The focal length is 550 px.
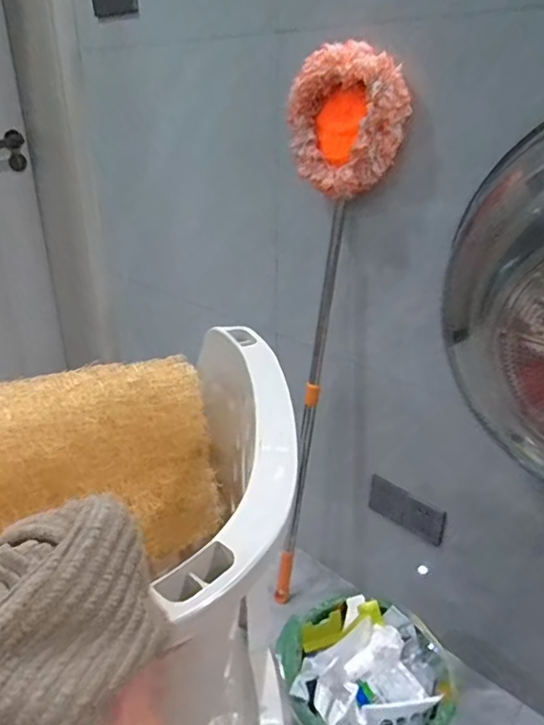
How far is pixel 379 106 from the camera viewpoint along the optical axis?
0.850 meters

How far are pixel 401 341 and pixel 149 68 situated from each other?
0.813 metres

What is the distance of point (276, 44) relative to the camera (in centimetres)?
98.5

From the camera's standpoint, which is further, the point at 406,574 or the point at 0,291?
the point at 0,291

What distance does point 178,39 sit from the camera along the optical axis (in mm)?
1140

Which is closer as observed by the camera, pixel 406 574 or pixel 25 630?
pixel 25 630

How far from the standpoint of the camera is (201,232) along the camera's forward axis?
1250 mm

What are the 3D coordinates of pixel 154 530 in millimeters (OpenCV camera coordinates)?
(-62, 89, 291)

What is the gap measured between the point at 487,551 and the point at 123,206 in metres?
1.136

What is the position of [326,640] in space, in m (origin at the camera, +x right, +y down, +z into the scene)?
(0.095, 0.479, 0.946)

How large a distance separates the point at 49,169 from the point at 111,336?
49.0 cm

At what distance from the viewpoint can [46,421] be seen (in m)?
0.277

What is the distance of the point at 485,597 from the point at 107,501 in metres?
1.142

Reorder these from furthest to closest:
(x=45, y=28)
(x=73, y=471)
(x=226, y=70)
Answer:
(x=45, y=28), (x=226, y=70), (x=73, y=471)

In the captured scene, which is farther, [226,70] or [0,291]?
[0,291]

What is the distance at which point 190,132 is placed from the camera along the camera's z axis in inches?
46.09

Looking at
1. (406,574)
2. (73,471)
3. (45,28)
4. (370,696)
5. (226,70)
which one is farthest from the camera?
(45,28)

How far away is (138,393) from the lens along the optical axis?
11.32 inches

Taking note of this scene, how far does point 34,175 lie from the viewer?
161.4 centimetres

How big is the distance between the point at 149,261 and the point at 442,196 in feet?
2.453

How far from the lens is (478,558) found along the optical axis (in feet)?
3.521

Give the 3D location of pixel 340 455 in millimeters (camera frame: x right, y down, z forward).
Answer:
(150, 204, 1207)

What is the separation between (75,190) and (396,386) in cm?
101.7
